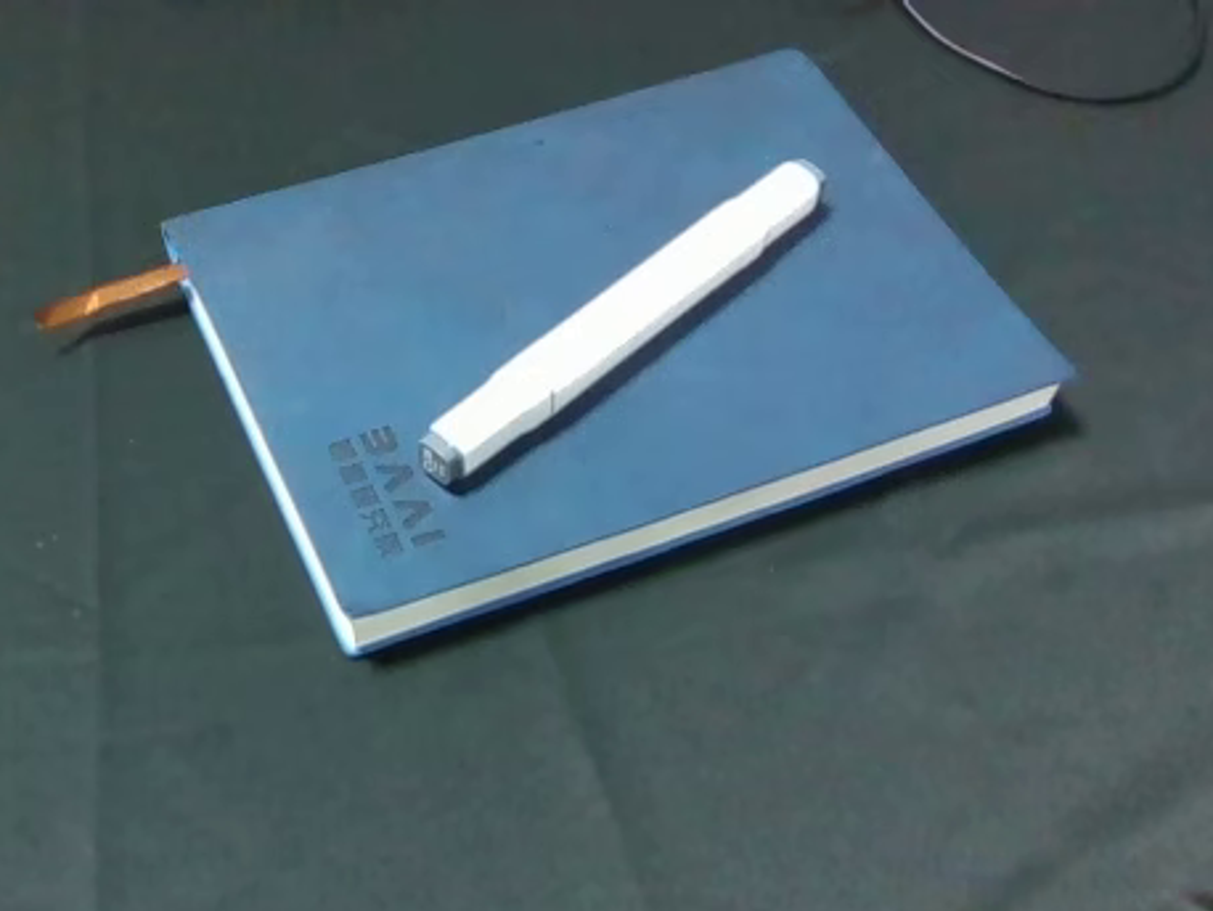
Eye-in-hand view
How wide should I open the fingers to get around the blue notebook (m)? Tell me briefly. Just about 0.207 meters.
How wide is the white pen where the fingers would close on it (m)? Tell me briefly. The white pen: about 0.017 meters.
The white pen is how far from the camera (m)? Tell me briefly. 0.408 meters.
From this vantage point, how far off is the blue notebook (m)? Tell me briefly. It's about 0.444 meters away.
